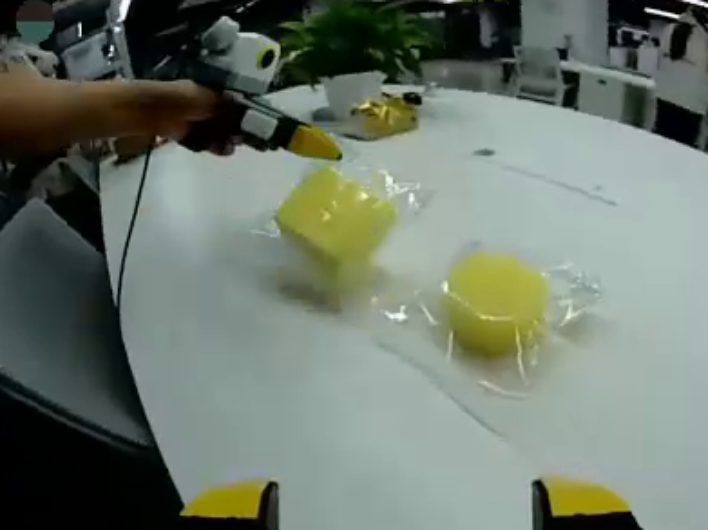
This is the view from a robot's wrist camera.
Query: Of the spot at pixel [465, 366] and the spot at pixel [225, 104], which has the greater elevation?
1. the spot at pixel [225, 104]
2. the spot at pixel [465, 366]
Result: 1
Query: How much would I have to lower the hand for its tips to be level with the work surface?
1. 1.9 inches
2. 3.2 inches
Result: 2
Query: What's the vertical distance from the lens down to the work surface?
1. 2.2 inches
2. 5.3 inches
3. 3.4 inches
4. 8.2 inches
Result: 4
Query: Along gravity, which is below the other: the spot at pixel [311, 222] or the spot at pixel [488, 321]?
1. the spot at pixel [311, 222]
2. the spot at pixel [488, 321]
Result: 2
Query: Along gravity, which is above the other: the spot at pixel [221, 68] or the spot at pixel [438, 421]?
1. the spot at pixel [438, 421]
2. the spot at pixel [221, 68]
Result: 2
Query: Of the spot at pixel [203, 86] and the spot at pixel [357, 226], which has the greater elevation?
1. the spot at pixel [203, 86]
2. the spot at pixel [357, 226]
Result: 1
